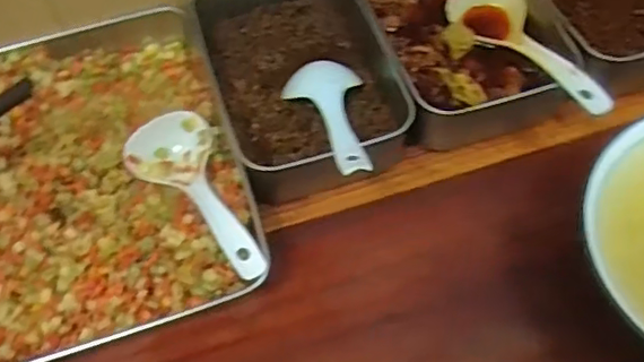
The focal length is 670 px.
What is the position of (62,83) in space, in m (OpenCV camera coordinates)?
(-0.231, -0.087, 0.596)

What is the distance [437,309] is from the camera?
50.8cm

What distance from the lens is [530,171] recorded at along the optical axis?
0.575m

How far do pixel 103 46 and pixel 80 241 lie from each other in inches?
8.31

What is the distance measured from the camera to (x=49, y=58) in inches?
23.12

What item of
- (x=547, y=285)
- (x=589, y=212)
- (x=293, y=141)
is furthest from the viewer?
(x=293, y=141)

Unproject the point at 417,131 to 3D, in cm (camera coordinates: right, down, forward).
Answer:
(8.2, -4.2, 57.4)

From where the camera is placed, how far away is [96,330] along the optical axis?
1.493 ft

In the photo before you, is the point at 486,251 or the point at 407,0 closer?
the point at 486,251

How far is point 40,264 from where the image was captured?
46.5 centimetres

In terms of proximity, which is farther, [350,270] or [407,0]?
[407,0]

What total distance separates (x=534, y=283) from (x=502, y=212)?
0.069m

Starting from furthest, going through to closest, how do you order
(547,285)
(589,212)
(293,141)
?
(293,141) → (547,285) → (589,212)

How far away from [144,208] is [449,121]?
0.265 meters

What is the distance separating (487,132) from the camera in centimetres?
58.2

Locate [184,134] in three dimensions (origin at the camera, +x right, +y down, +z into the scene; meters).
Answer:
(-0.115, -0.039, 0.560)

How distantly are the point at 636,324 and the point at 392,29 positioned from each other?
1.020ft

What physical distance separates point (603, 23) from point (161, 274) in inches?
17.97

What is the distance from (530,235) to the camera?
0.537 metres

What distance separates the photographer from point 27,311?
17.67 inches

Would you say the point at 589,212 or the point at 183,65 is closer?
the point at 589,212

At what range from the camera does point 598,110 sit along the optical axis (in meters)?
0.508

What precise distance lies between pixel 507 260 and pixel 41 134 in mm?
396
